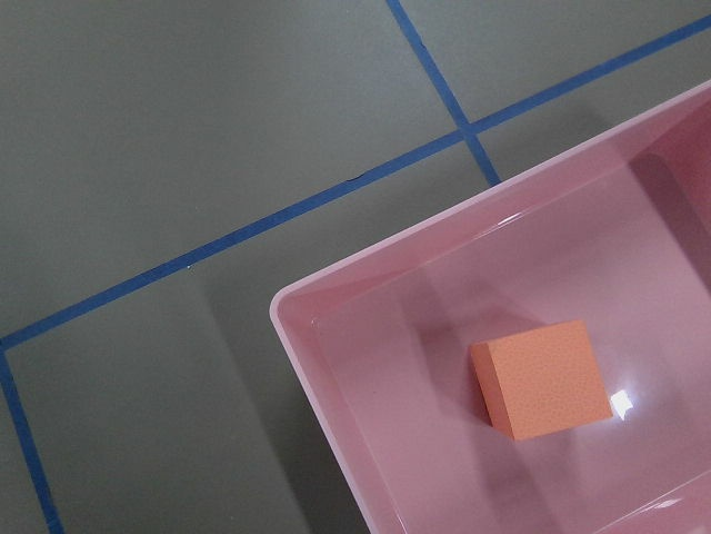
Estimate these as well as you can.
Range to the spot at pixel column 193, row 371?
39.0 cm
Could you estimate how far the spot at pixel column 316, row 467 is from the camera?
37.6 cm
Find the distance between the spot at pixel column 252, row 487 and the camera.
37.5 cm
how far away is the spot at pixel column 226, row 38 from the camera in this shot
43.4 cm
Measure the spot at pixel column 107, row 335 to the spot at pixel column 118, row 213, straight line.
9.7 cm
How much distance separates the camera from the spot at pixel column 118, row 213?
41.2 cm
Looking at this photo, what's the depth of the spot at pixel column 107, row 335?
39.6 cm
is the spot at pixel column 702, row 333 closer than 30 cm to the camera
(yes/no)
No
